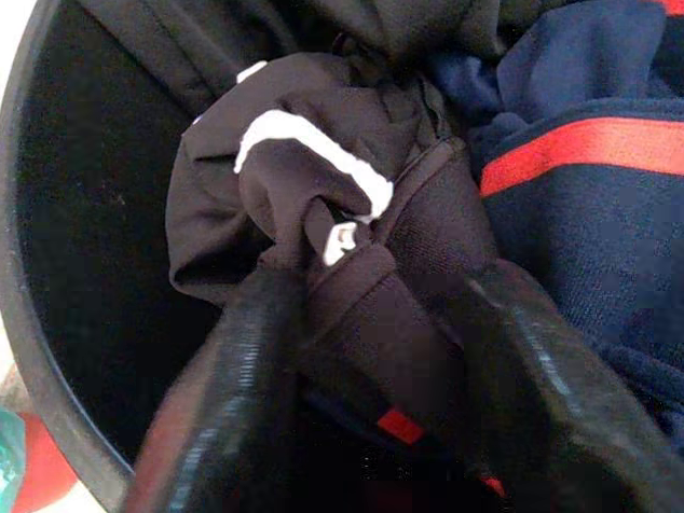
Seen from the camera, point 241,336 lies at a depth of 66 millimeters.
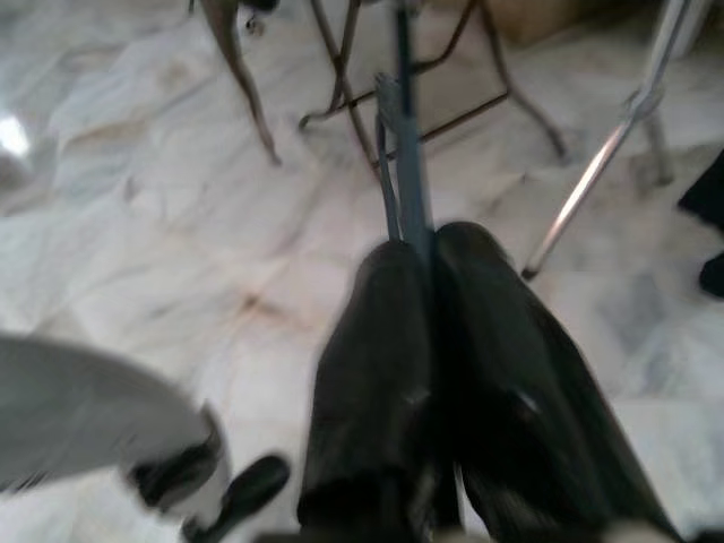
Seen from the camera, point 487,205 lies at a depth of 1116 millimeters.
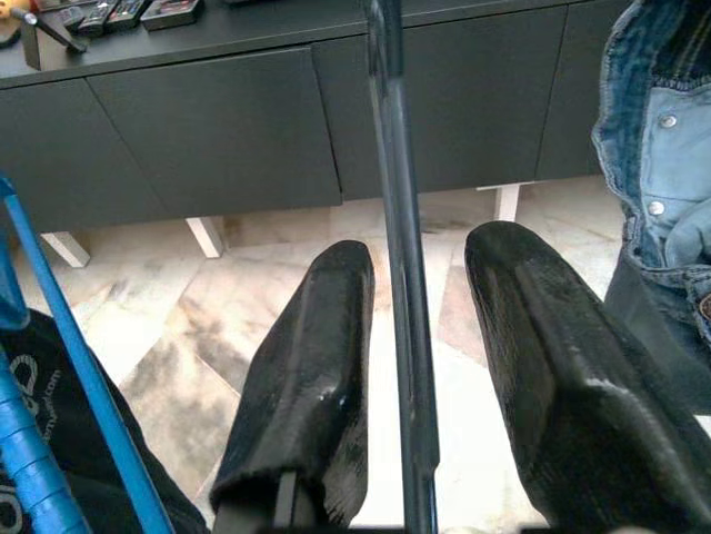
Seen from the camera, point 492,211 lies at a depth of 1168 millimeters.
